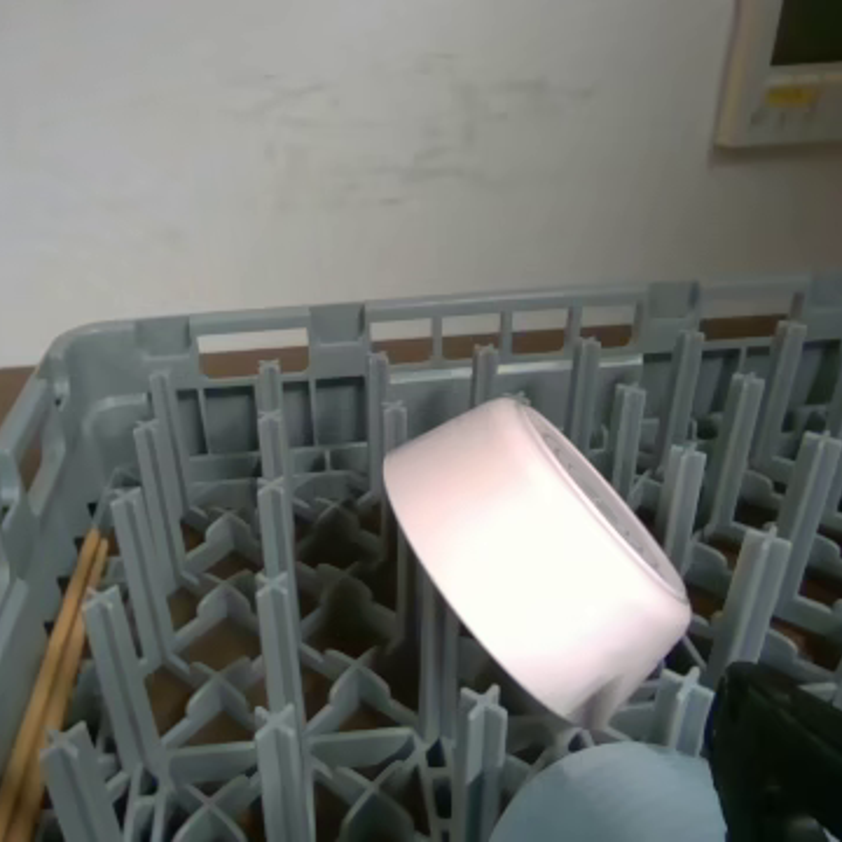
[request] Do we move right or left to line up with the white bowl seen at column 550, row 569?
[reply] right
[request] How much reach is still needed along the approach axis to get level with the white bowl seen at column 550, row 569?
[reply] 110 mm
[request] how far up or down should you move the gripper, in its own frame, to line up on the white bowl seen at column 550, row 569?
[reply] 60 mm down
